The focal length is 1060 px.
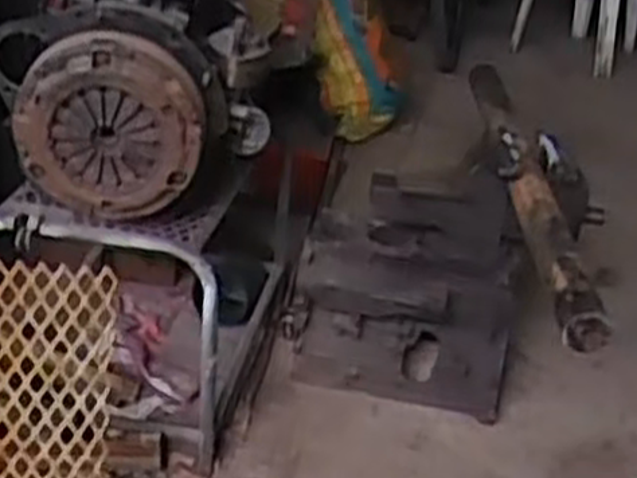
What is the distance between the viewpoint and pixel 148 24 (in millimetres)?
1676

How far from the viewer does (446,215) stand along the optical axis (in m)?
2.182

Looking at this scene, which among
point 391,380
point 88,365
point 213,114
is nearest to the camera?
point 88,365

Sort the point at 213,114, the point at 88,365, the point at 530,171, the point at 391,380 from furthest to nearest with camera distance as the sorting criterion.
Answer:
the point at 391,380 > the point at 530,171 > the point at 213,114 > the point at 88,365

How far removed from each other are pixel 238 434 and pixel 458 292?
1.789ft

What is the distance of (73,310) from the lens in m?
1.544

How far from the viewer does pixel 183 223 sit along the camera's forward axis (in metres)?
1.886

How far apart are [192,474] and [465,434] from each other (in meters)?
0.567

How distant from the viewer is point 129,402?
6.844 feet

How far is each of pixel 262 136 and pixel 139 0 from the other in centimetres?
35.3

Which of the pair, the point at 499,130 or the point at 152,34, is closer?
the point at 152,34

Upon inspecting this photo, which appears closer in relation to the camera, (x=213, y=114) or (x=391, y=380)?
(x=213, y=114)

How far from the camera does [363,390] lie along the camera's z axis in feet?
7.475

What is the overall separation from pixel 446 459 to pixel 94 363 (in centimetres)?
82.7

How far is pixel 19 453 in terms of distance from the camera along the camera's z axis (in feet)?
5.181

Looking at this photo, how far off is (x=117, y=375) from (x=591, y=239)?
4.608 feet

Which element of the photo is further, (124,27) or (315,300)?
(315,300)

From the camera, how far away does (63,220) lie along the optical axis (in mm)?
1820

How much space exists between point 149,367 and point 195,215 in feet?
1.433

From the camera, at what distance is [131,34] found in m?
1.652

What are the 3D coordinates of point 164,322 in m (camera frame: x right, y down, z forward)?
(-0.346, 0.189, 2.375)

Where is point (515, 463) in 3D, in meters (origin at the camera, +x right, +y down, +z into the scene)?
(0.389, 0.445, 2.075)

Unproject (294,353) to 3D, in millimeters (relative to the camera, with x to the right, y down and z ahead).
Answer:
(-51, 249, 2283)
